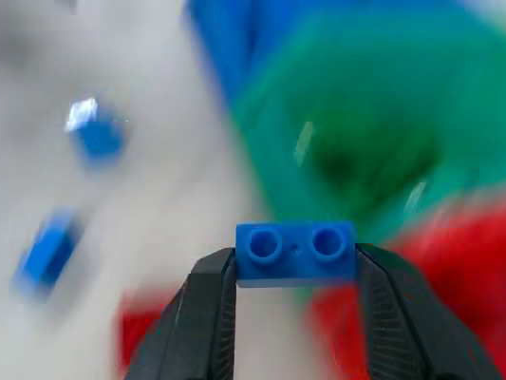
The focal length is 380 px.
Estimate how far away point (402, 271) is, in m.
0.076
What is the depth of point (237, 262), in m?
0.098
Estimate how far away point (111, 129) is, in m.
0.227
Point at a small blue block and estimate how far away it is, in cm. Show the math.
Position in the image: (276, 254)
Opposite edges: (295, 223), (296, 286)
Apparent size = sqrt((296 - 295)^2 + (286 - 223)^2) = 63 px
Real size ≈ 1.7 cm
Distance from the camera = focal length * real size / apparent size = 380 * 1.7 / 63 = 10.3 cm
